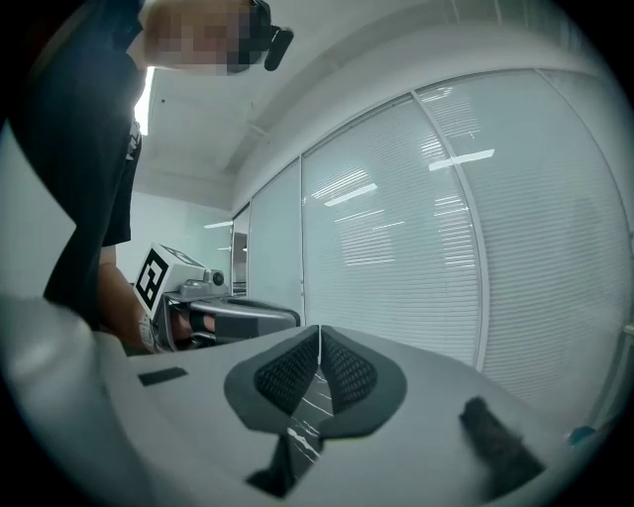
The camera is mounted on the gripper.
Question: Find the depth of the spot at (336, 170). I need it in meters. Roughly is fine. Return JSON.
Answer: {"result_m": 1.05}

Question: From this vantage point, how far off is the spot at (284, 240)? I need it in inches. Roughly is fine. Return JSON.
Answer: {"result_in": 54}

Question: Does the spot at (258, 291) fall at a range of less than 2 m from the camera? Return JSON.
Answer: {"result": true}

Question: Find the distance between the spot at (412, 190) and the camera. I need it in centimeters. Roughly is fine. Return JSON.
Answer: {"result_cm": 69}

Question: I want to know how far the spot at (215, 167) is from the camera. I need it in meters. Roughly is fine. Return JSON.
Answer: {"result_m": 2.51}

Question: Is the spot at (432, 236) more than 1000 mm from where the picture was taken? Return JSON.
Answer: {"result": false}

